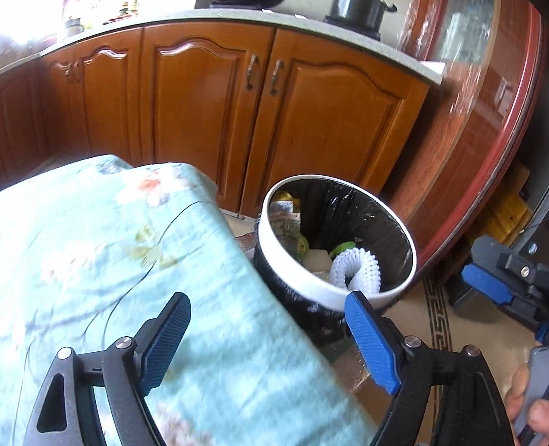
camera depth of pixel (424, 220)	24.2 inches
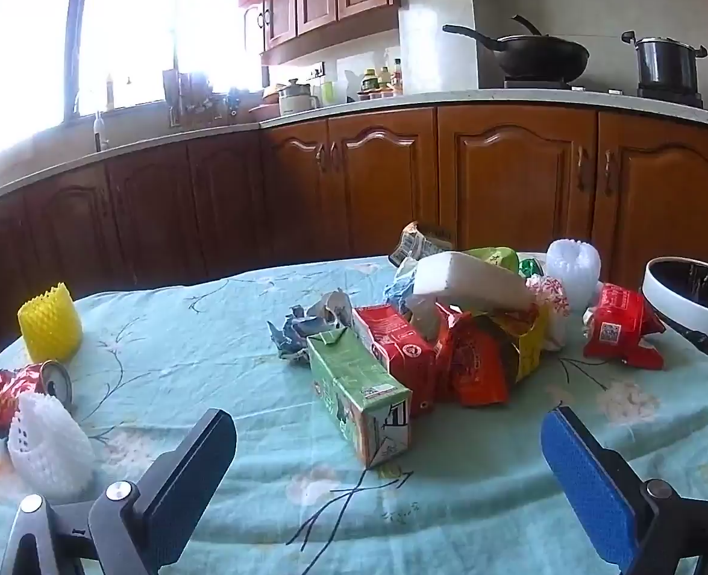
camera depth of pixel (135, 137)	60.2 inches
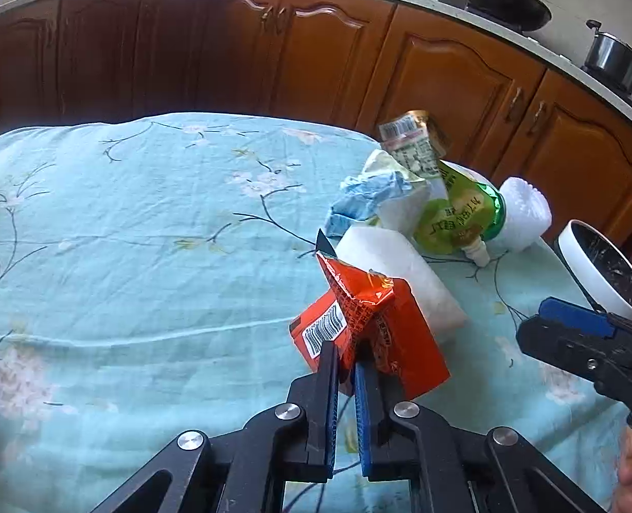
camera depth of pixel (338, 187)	12.4 inches
